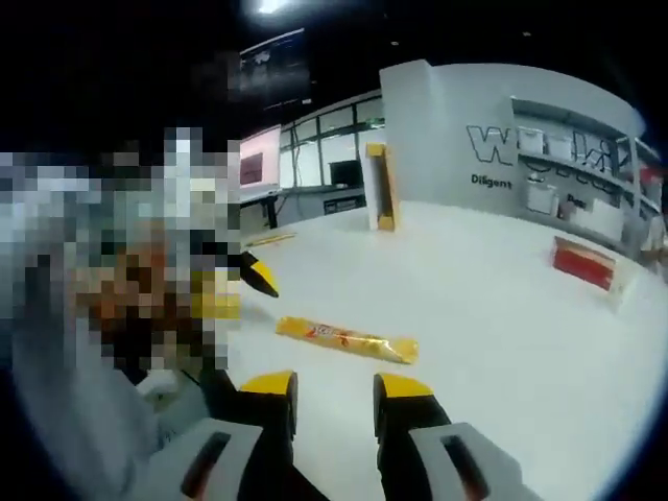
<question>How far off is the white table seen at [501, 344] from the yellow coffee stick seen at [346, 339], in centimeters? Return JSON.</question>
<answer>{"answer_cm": 16.6}</answer>
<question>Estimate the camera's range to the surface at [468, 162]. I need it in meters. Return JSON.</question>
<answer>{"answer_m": 1.993}</answer>
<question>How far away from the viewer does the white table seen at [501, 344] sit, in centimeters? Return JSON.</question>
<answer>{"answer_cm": 17.0}</answer>
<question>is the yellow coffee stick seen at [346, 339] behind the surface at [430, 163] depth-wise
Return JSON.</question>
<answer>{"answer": false}</answer>
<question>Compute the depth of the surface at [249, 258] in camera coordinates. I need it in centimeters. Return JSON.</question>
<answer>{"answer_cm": 26.2}</answer>
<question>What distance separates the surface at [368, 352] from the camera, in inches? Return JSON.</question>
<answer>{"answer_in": 7.8}</answer>
